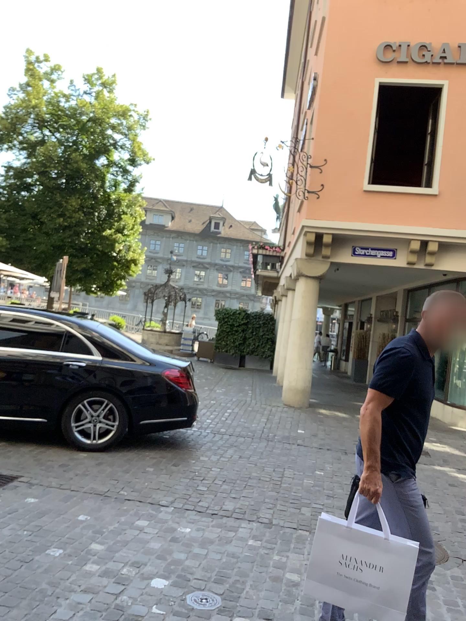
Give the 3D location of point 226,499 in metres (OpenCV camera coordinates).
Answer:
(-0.07, 1.66, 4.53)

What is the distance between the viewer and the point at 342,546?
2.20 meters

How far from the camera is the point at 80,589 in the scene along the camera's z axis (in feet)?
9.16

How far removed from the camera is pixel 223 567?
3.25 m

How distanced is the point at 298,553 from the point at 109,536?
1.30 metres

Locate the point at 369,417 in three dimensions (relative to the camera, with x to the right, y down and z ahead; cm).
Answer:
(60, 49, 233)

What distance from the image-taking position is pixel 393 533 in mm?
2289

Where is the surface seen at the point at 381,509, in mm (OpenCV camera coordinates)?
(650, 888, 2303)

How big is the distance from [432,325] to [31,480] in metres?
3.72

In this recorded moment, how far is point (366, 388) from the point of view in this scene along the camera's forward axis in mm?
2350

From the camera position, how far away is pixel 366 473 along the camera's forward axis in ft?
7.48

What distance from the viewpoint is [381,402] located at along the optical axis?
2.38m

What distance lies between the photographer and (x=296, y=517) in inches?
167

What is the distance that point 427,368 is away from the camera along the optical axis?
246 centimetres
